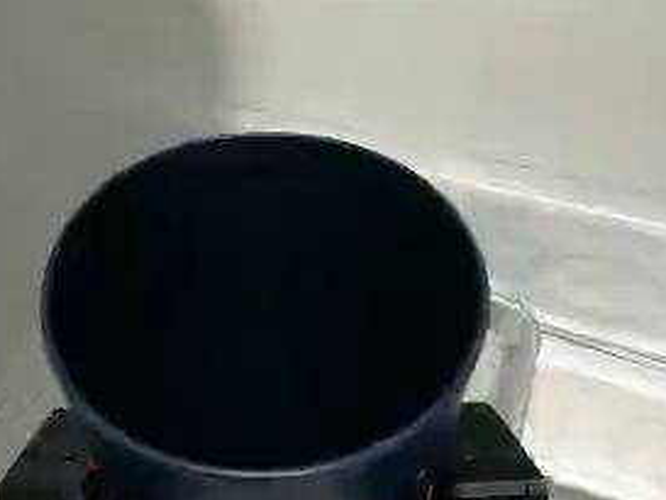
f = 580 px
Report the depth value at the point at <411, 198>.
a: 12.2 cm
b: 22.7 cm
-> a
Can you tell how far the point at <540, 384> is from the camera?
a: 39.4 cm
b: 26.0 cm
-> a
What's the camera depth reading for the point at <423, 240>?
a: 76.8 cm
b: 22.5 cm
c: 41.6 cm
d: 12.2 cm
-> d
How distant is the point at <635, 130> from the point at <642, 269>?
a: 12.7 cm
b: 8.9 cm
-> b
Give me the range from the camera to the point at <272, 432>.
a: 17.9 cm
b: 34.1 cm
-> a
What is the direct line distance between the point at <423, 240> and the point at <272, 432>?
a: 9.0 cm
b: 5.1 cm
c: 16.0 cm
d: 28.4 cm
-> a
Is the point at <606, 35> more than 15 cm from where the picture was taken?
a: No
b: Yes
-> b
